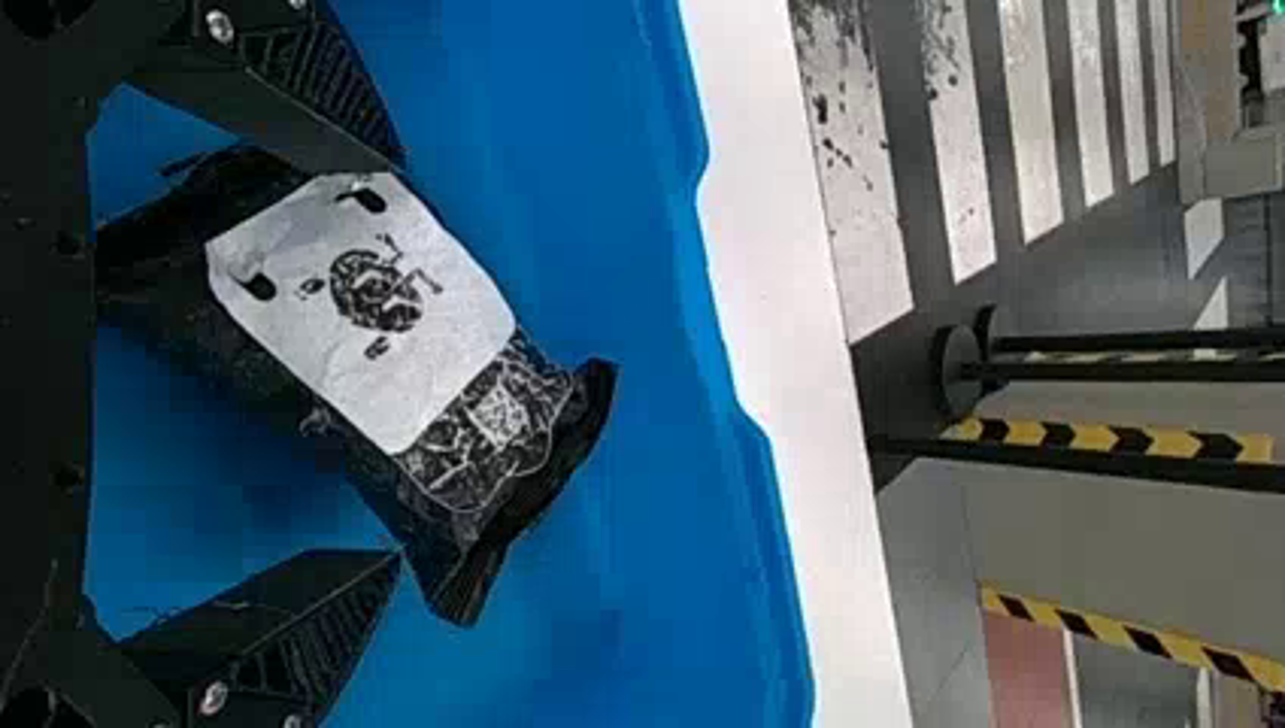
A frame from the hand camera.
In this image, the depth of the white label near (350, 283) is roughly 15.9 cm.
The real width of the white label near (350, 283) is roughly 6.2 cm.
